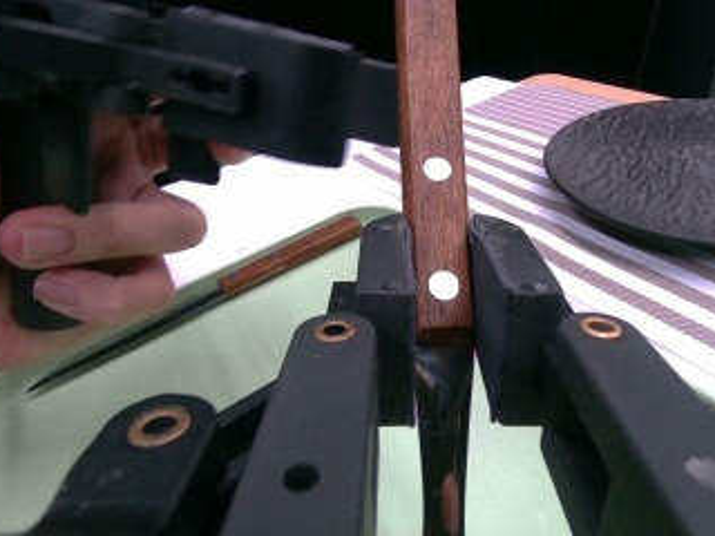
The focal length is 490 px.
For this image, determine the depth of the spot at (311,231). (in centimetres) 32.5cm
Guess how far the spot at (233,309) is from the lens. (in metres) 0.291m
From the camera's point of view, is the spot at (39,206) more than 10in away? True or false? false
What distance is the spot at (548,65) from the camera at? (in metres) 1.409m
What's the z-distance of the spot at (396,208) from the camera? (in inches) 13.9in
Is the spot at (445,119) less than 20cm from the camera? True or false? true
